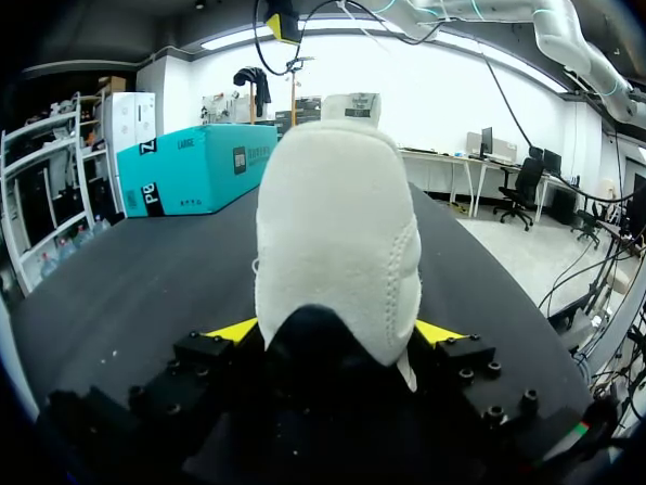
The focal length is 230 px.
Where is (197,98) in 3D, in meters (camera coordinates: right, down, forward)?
(-2.132, -2.403, 2.841)

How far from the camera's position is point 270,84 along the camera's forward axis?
254.9 cm

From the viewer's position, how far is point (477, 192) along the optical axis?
2458mm

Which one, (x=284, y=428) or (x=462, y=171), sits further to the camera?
(x=462, y=171)

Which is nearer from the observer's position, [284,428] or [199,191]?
[284,428]

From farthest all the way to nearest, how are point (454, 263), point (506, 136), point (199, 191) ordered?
point (506, 136)
point (199, 191)
point (454, 263)

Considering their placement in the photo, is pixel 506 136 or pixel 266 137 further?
pixel 506 136

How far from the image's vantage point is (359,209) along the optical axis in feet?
0.218

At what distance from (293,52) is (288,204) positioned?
141.18 inches

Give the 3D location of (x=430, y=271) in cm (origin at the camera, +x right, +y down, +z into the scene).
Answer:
(10.3, 2.8, 20.1)

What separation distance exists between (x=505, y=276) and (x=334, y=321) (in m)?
0.225

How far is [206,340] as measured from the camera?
0.233 ft

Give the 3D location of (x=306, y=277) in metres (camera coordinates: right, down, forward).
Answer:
(-0.005, 0.011, 0.070)

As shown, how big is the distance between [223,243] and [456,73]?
369.2 centimetres

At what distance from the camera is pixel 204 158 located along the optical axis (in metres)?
0.323

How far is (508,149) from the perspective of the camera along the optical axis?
8.013 ft

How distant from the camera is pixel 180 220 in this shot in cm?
34.8

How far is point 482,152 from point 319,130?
3.386 metres

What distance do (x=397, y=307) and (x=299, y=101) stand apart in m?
2.989

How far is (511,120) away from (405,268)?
4118mm

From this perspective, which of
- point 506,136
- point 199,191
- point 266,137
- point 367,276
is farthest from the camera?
point 506,136

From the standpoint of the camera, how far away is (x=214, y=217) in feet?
1.158

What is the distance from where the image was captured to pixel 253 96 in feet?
7.192
